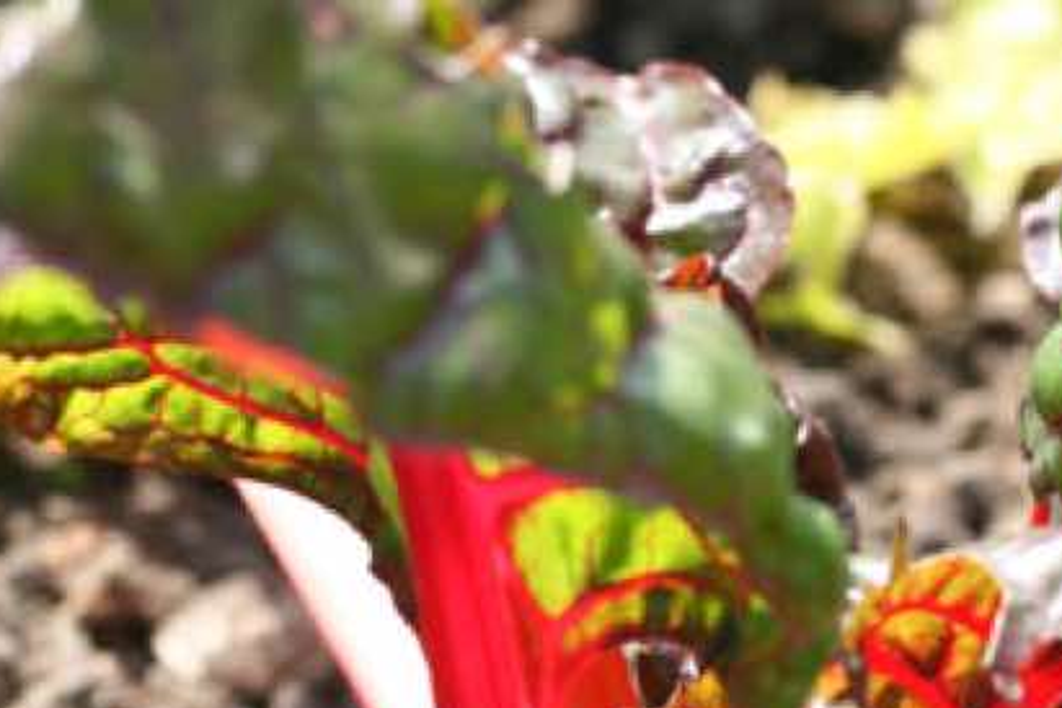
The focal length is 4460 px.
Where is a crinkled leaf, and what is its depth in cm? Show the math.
Location: (665, 161)
Opposite edges: (510, 52), (784, 249)
Size in pixels = sqrt((784 - 510)^2 + (249 - 52)^2) = 337 px
Physical size ≈ 5.3 cm
Distance from the camera = focal length * physical size / size in pixels = 4460 * 5.3 / 337 = 70.1 cm
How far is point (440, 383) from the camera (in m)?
0.539
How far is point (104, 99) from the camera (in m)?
0.537
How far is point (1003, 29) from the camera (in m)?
1.112
